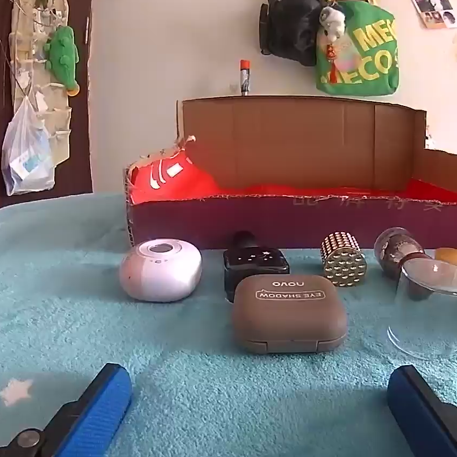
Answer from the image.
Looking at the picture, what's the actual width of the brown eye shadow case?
~4.6 cm
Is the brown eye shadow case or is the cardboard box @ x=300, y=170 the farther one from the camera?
the cardboard box
